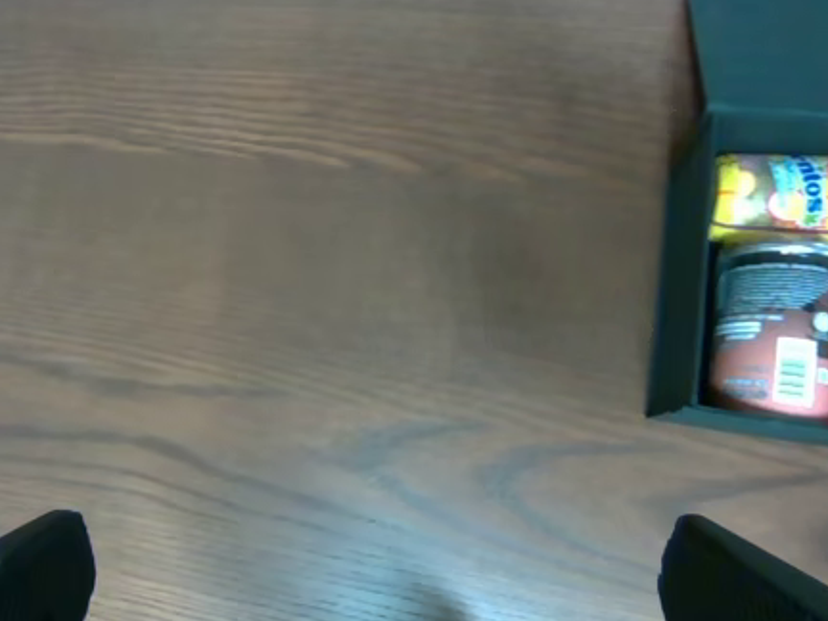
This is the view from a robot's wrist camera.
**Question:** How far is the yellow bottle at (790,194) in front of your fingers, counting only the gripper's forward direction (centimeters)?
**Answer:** 29.4

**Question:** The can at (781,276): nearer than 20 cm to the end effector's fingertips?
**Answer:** no

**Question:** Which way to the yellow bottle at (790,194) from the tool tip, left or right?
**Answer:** right

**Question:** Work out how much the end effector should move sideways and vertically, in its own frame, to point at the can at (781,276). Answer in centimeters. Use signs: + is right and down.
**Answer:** [23.2, 5.6]

